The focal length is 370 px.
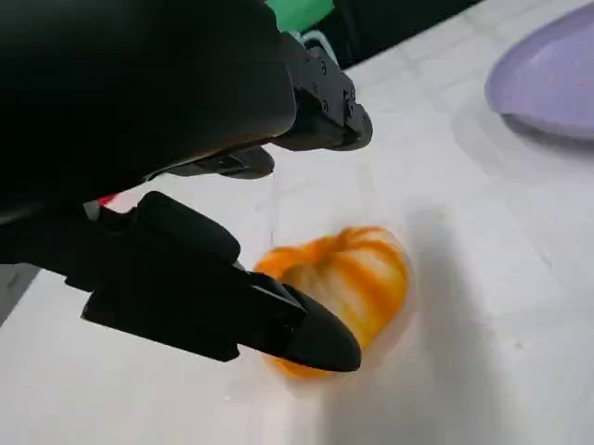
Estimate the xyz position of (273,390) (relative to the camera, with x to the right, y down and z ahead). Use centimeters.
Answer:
(-1.8, 10.4, 22.5)

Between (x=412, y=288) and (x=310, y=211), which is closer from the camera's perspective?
(x=412, y=288)

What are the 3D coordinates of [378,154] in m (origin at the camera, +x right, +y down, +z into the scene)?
(0.071, -0.065, 0.342)

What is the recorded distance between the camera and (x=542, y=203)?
222 millimetres

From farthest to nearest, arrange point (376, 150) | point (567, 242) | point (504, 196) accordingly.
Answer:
point (376, 150) > point (504, 196) > point (567, 242)

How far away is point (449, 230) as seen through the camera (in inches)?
9.56

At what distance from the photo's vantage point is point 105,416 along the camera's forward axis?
280 millimetres

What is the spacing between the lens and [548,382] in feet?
0.52

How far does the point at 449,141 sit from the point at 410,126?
2.12 inches

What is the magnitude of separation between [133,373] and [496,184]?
31.6 centimetres

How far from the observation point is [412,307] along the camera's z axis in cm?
21.7

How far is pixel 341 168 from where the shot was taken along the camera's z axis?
356 millimetres

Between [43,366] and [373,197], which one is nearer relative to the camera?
[373,197]

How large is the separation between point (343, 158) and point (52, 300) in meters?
0.42

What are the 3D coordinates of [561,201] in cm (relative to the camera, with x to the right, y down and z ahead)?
(15.5, -1.3, 21.5)

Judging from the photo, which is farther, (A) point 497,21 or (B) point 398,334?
(A) point 497,21

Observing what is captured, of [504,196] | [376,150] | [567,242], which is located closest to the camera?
[567,242]

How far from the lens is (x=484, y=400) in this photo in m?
0.17

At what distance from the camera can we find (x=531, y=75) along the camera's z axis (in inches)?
11.55

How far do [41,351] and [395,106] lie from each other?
0.47m

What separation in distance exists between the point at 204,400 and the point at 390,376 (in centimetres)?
12.9

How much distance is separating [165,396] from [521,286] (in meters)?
0.25

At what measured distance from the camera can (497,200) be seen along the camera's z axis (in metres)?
0.24
